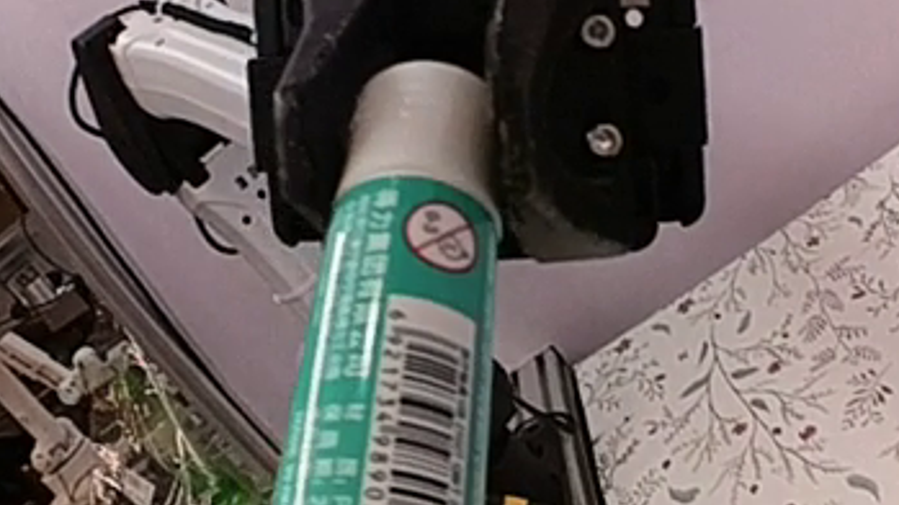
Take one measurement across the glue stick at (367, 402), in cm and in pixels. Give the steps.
Physical span ≈ 2.1 cm
Edges: (293, 396), (488, 413)
Apparent span = √((488 - 293)² + (413 - 396)²) = 196 px
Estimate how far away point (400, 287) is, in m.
0.10
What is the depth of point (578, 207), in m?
0.16
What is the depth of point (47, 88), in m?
0.69
